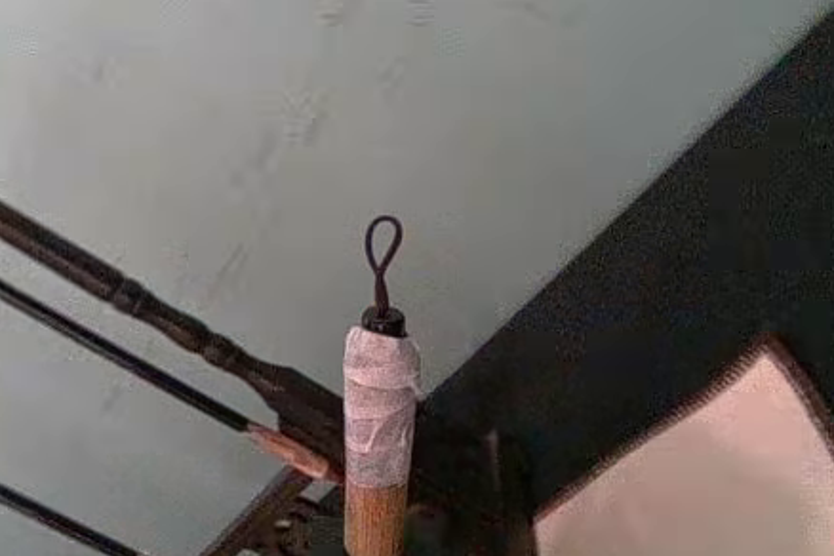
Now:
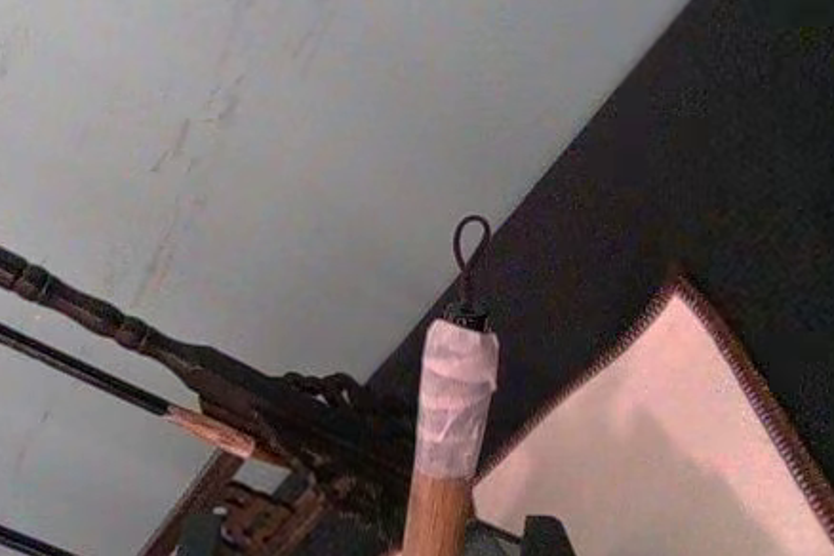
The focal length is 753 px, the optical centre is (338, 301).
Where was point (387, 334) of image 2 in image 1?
[449, 357]
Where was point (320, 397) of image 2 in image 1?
hidden
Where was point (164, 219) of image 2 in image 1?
[240, 228]
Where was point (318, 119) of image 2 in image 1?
[402, 141]
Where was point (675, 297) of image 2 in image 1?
[763, 358]
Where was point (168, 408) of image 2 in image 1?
[247, 425]
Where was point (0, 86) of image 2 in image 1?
[94, 91]
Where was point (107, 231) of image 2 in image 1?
[184, 235]
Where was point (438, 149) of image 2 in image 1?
[519, 178]
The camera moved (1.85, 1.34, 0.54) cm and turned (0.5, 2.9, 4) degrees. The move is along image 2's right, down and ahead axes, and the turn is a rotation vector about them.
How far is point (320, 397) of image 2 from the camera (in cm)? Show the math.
Same point in image 1: hidden, so can't triangulate
Estimated depth ~ 32.4 cm
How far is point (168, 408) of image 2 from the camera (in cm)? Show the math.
Same point in image 1: (247, 425)
Lens distortion: small
Corrected for the turn = (247, 425) rotated by (-0.5, -2.9, -4) degrees = (217, 440)
Shift in x = 217 - 168 = 49 px
Pixels from centre = 217 - 338 = -121 px
Depth = (focal length * move right - pixels from centre * move ahead) / shift = (753 * 1.85 - (-121) * 0.54) / 49 = (1393.05 - (-65.34)) / 49 = 1458.39 / 49 = 29.8 cm
